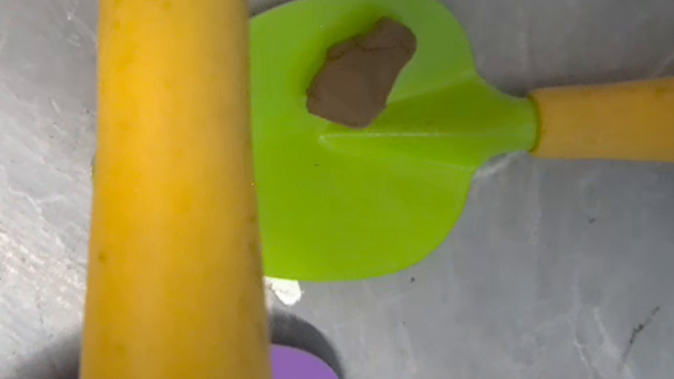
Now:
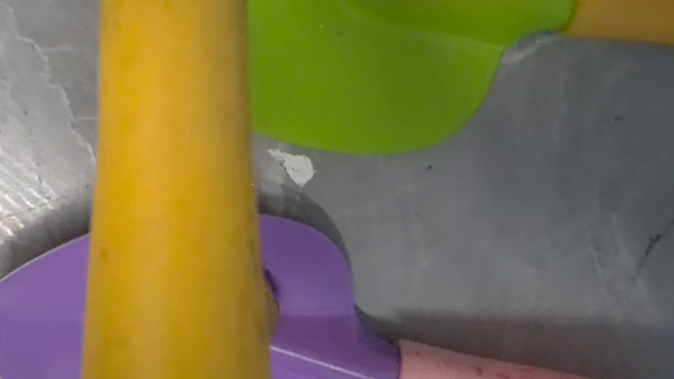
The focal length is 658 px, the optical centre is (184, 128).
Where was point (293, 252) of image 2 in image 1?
[287, 368]
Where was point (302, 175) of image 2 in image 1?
[290, 296]
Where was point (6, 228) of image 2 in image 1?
[11, 366]
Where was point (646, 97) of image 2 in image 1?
[618, 198]
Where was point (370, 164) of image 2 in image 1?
[355, 281]
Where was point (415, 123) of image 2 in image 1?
[394, 244]
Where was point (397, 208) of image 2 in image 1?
[383, 319]
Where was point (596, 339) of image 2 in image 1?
out of view
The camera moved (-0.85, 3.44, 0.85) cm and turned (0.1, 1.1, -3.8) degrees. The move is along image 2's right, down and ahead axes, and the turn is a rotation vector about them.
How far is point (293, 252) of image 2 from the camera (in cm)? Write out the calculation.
In image 1: (287, 368)
Lens distortion: small, but non-square pixels can throw off triangulation
Estimated depth ≈ 17.5 cm
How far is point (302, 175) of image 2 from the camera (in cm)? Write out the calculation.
In image 1: (290, 296)
Lens distortion: small, but non-square pixels can throw off triangulation
Estimated depth ≈ 17.8 cm
